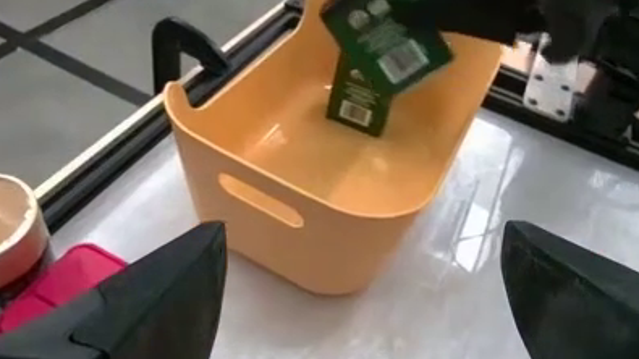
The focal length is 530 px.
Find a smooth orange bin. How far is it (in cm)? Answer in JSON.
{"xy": [306, 227], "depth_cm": 31.5}
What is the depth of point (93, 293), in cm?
7.3
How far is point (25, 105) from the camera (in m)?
1.679
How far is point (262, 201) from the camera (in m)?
0.388
